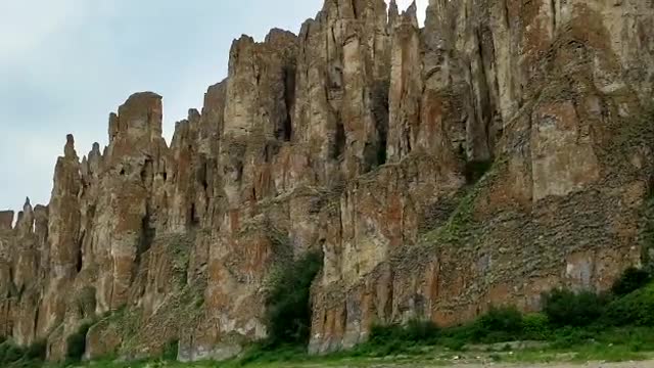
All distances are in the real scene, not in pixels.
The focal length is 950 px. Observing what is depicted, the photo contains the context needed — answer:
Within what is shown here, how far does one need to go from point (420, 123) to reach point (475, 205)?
13056 mm

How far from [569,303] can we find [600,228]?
193 inches

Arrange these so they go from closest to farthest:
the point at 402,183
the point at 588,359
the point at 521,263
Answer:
1. the point at 588,359
2. the point at 521,263
3. the point at 402,183

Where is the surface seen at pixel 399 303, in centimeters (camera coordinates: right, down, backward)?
(407, 673, -5372)

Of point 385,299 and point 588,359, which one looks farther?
point 385,299

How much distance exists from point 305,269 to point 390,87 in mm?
14705

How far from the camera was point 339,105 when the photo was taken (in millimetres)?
78750

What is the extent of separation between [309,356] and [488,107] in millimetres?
20562

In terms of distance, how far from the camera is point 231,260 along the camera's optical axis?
234 feet

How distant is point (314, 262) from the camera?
224 feet

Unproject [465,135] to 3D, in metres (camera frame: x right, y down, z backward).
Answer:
(9.22, -3.23, -63.22)

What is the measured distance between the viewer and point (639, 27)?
2093 inches

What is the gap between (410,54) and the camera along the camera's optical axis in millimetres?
69250

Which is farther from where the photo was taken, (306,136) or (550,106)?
(306,136)

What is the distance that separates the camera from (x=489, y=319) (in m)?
46.3

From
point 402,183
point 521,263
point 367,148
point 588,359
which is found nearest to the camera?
point 588,359

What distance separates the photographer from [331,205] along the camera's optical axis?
2685 inches

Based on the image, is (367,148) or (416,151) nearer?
(416,151)

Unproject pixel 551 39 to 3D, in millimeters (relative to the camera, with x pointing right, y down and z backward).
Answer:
(12884, -8306, -54562)

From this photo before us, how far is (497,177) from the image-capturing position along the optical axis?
172ft

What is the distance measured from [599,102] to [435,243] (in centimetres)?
1178

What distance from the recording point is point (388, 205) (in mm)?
59969

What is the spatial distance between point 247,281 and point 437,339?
24.1m
